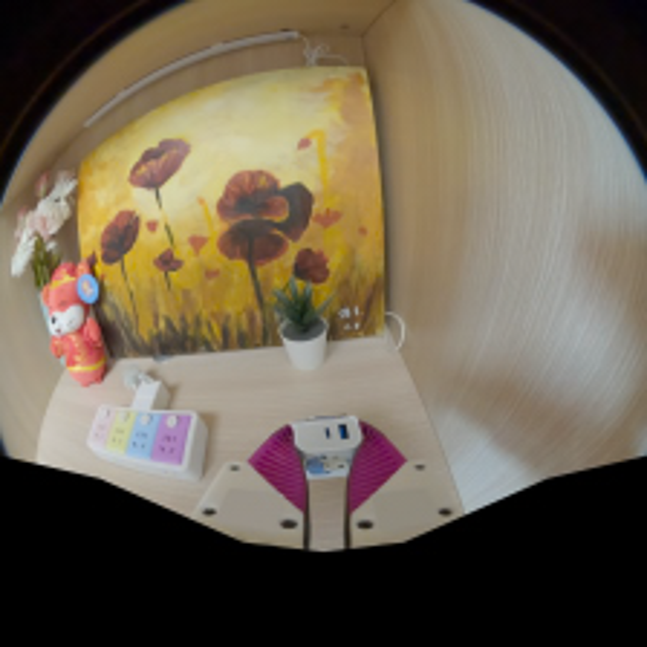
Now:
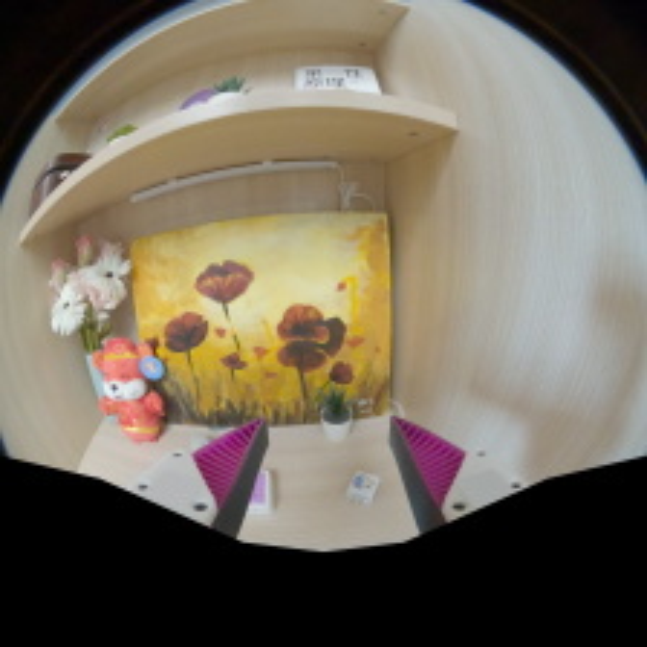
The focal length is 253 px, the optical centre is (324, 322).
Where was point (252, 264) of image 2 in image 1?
[190, 136]
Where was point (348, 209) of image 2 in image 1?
[313, 65]
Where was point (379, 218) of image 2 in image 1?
[355, 71]
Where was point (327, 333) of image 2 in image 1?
[287, 207]
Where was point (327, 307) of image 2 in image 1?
[285, 171]
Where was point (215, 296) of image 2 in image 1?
[147, 183]
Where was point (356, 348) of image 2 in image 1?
[331, 227]
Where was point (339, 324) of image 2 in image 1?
[303, 193]
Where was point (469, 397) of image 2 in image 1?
[532, 264]
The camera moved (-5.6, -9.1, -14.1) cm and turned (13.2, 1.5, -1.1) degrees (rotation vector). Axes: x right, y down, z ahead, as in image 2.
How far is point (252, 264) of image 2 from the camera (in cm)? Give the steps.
Match in image 1: (190, 136)
Lens distortion: too large to triangulate
Depth by eye ≈ 40.5 cm
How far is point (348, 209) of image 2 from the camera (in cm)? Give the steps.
Match in image 1: (313, 65)
Lens distortion: too large to triangulate
Depth by eye ≈ 41.7 cm
